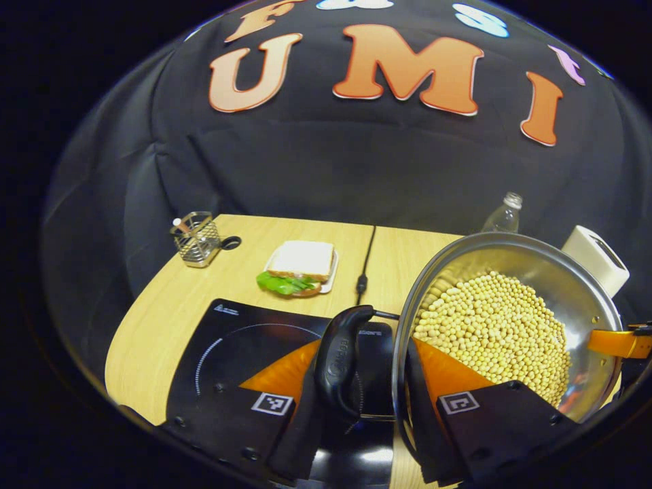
[request] I'd like the distance from the camera to the cooktop at (229, 339).
[reply] The cooktop at (229, 339) sits about 0.247 m away.
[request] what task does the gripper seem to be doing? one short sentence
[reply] It seems to be holding a metal pan full of beans by its handle, maybe to move it on or off the cooktop.
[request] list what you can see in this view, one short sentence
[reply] There's a sandwich, a black cooktop, a metal pan of soybean-like beans, a clear bottle, a wire mesh holder, a white container and a cable on a wooden table, with letters on a dark backdrop.
[request] Find the distance between the pot at (508, 272) and the camera.
[reply] About 0.191 m.
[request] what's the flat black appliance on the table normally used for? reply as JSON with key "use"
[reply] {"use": "heating pots and pans for cooking"}
